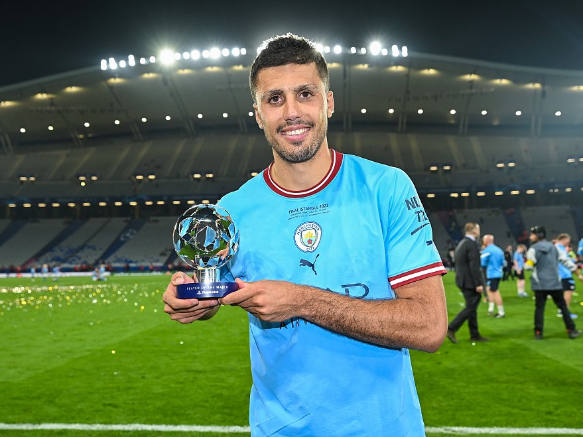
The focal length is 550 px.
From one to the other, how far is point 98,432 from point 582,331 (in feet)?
34.2

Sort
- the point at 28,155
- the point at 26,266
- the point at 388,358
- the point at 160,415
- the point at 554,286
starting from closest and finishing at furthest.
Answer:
the point at 388,358
the point at 160,415
the point at 554,286
the point at 26,266
the point at 28,155

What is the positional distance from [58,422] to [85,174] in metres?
59.7

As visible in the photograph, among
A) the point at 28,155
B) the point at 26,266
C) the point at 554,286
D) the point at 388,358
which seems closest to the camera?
the point at 388,358

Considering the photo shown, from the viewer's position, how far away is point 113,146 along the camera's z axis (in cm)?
6511

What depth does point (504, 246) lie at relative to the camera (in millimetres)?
50887

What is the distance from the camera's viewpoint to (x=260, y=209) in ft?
7.80

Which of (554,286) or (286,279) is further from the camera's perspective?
(554,286)

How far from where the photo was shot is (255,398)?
2.31 meters

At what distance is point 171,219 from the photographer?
61.9 metres

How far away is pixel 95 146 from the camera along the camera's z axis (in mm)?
65111

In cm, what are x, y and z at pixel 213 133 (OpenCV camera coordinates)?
(-913, -991, 6390)

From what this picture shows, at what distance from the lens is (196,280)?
192 centimetres

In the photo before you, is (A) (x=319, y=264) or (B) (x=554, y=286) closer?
(A) (x=319, y=264)

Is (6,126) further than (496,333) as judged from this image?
Yes

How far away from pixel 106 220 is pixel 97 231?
10.8 ft

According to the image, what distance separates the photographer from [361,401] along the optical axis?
209cm

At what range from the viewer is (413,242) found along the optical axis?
81.7 inches

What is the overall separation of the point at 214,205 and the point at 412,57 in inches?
1790

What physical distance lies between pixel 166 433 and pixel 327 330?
4533 millimetres

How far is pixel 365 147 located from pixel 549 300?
1656 inches

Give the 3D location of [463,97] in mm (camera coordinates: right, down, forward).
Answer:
(16734, -11761, 53353)

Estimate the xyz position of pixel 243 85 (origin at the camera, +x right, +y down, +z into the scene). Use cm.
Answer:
(-459, -1281, 5259)
